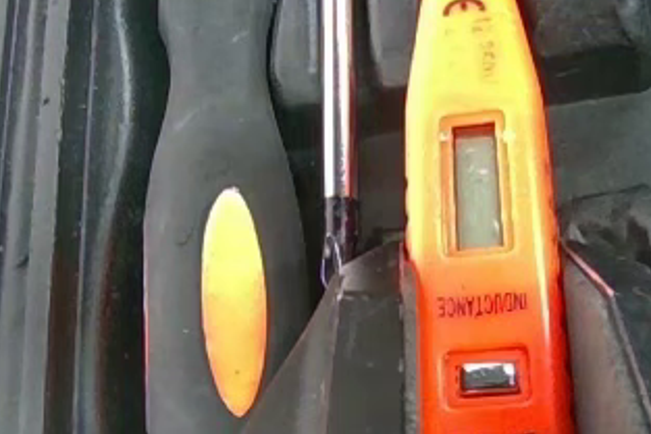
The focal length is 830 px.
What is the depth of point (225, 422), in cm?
10.5
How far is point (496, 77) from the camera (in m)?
0.10
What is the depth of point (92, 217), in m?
0.12
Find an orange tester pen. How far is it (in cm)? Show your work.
Position in the image: (471, 227)
Edge pixels: (405, 235), (555, 227)
Span in the image = sqrt((555 - 405)^2 + (235 - 227)^2) = 150 px
True span: about 1.7 cm
Distance from the camera = focal length * true span / span in the image = 830 * 1.7 / 150 = 9.4 cm
